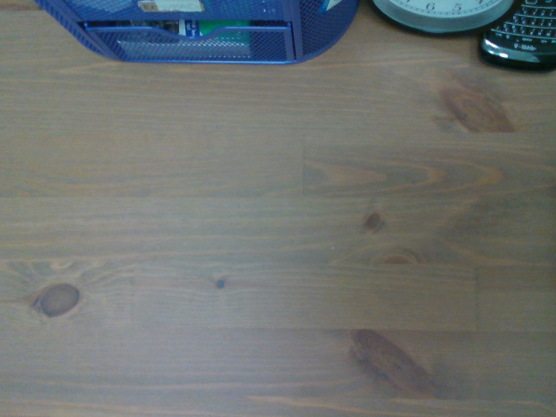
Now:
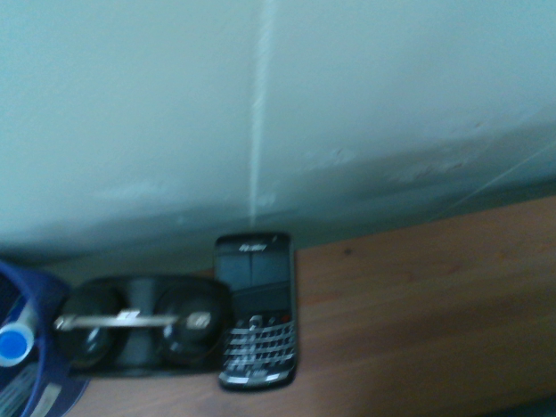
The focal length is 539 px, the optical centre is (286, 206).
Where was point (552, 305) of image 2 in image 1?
out of view
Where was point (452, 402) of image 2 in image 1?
out of view
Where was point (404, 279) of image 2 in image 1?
out of view
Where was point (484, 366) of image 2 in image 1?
out of view
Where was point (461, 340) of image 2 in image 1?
out of view
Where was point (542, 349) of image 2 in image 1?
out of view
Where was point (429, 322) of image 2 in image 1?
out of view
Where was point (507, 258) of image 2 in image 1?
out of view
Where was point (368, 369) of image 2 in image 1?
out of view
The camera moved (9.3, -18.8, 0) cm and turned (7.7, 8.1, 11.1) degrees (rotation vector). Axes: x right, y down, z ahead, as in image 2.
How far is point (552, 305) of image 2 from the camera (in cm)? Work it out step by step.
In image 1: out of view, so can't triangulate
Depth ≈ 41.7 cm
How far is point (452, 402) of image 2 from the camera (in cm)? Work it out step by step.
In image 1: out of view, so can't triangulate
Depth ≈ 39.7 cm
